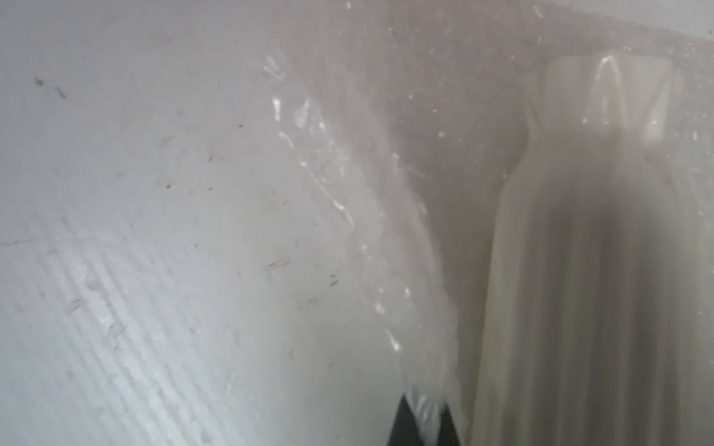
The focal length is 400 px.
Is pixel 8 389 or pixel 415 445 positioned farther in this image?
pixel 8 389

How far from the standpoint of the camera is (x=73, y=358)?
0.139m

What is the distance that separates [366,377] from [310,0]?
0.421 feet

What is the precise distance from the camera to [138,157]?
142 mm

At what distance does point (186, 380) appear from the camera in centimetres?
14.1

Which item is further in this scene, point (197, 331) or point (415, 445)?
point (197, 331)

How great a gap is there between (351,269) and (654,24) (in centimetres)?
17.3

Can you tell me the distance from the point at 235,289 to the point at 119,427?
0.047 metres

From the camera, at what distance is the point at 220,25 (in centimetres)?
14.7

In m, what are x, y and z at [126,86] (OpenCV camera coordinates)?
(-0.074, -0.042, 0.143)

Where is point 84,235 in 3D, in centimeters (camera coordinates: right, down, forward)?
(-8.1, 0.3, 14.0)

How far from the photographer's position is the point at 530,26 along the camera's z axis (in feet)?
0.511

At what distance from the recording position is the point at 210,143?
144mm

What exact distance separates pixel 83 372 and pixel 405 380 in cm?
9.8

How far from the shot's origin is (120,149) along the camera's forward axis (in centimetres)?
14.2

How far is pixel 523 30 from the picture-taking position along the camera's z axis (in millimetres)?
155

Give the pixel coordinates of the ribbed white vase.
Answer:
(586, 264)
